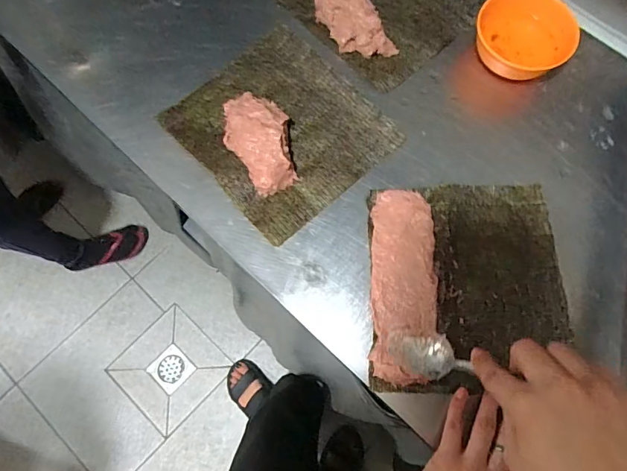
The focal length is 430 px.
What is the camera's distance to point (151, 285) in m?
1.27

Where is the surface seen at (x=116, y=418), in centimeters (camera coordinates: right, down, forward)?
(-53.3, 49.5, 117.2)

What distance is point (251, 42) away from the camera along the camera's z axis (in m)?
0.51

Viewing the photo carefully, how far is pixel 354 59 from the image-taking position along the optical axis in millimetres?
496

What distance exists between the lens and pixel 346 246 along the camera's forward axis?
1.441 feet

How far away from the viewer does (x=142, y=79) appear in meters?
0.49

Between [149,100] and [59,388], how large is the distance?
104.7cm

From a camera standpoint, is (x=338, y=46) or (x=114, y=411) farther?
(x=114, y=411)

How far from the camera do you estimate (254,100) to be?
0.46m

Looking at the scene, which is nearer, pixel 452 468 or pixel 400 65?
pixel 452 468

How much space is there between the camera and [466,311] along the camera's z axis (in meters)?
0.42

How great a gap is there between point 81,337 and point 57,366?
9.3 cm

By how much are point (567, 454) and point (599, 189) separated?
0.33 m

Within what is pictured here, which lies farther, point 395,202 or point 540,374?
point 395,202

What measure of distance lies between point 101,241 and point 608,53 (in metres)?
1.25

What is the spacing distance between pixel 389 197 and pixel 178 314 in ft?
3.18

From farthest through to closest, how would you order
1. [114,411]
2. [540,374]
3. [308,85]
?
[114,411], [308,85], [540,374]

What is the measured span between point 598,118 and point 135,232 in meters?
1.18

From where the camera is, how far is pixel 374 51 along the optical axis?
1.640 ft

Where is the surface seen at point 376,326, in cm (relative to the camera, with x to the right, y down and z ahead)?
(5.9, 8.5, 40.4)

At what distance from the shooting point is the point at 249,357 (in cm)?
119.8

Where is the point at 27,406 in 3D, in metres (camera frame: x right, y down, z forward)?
(-0.780, 0.466, 1.180)

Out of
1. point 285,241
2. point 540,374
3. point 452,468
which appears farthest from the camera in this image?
point 285,241
